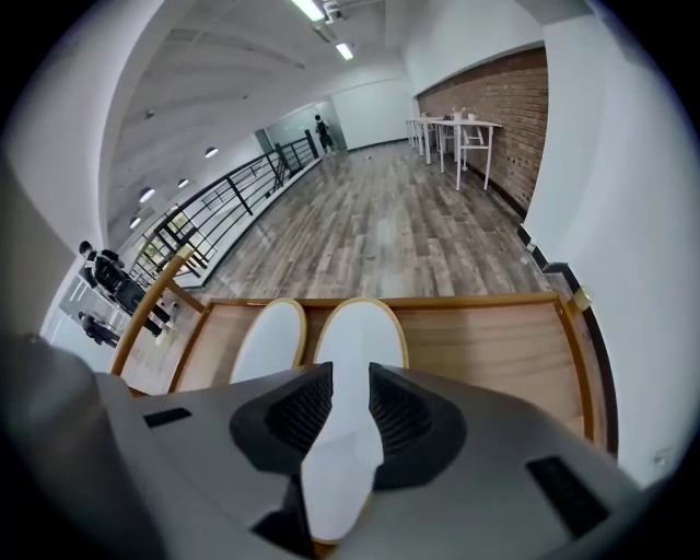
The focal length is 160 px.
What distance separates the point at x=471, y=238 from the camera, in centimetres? 108.0 centimetres
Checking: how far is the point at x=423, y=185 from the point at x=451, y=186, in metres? 0.340 metres
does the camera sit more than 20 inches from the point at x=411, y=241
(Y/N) Y
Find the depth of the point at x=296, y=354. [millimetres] 195 millimetres
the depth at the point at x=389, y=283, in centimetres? 105.6 centimetres
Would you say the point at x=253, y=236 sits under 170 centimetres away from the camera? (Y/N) N
